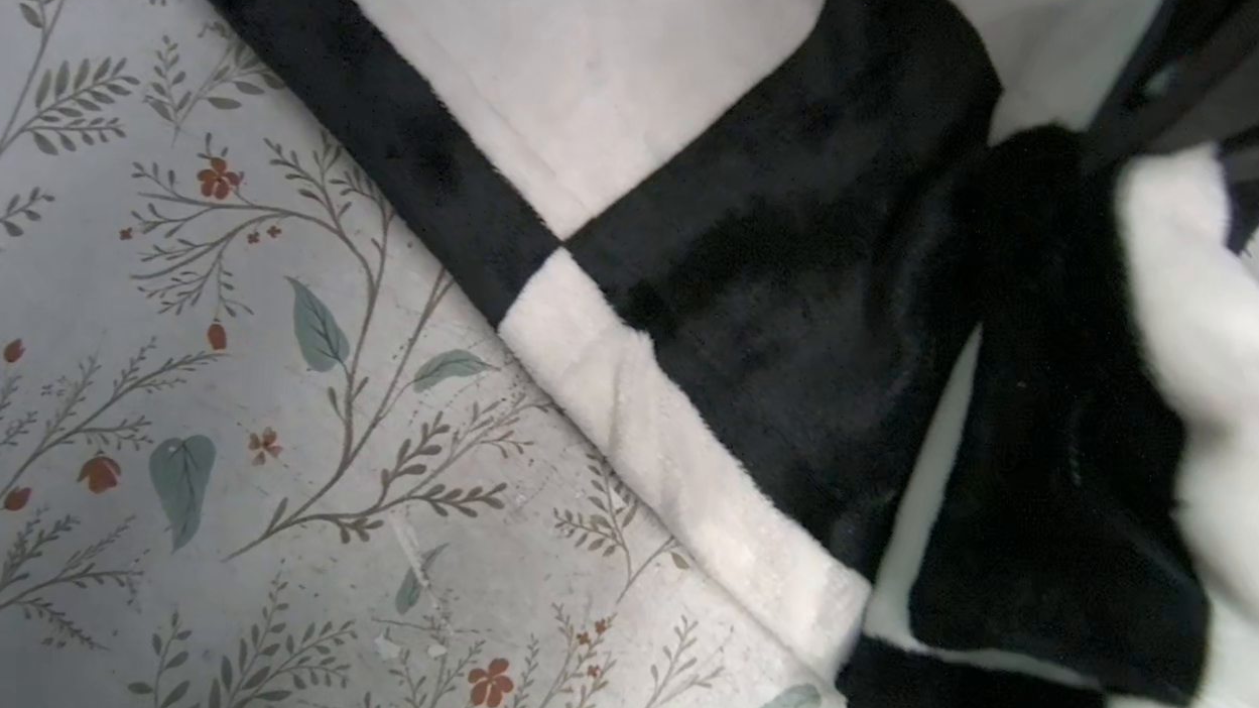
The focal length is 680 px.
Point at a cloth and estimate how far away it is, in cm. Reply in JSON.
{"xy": [917, 360], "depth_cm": 22.7}
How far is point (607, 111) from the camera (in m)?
0.226
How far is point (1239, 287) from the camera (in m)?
0.139
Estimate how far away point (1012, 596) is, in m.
0.164
